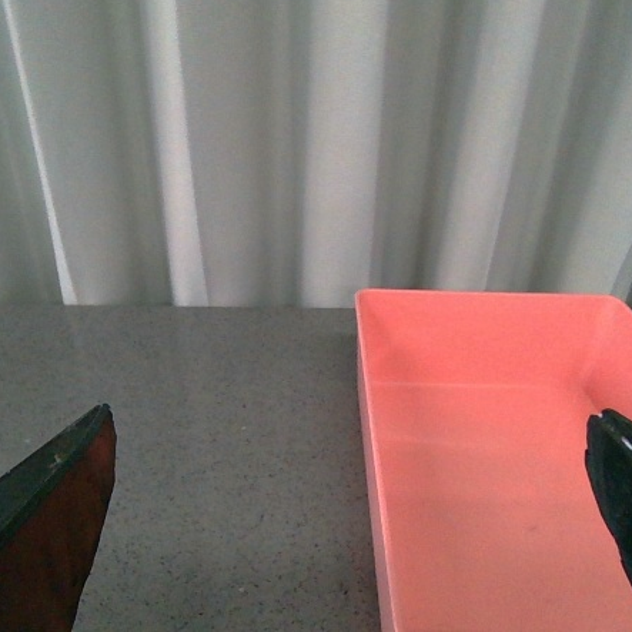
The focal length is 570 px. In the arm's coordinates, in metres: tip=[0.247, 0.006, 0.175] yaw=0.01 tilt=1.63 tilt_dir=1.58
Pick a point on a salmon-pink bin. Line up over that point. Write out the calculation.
Salmon-pink bin: pixel (508, 490)
Going straight down, the gripper lands: below the image
Gap right in the image ≈ 0.159 m
Gap up in the image ≈ 0.254 m
Image right, in the arm's axes = (cos(yaw), sin(yaw)) = (cos(0.01), sin(0.01)) = (1.000, 0.010)
Image up, in the arm's axes = (-sin(yaw), cos(yaw)) = (-0.010, 1.000)
Move = gap right × image right + gap up × image up = 0.159 × (1.000, 0.010) + 0.254 × (-0.010, 1.000) = (0.156, 0.256) m
Goal = tip + move = (0.247, 0.006) + (0.156, 0.256) = (0.403, 0.262) m
Distance to move = √(0.156² + 0.256²) = 0.300 m
Lined up to begin with (within 0.02 m)? 0.300 ≥ 0.02, so no
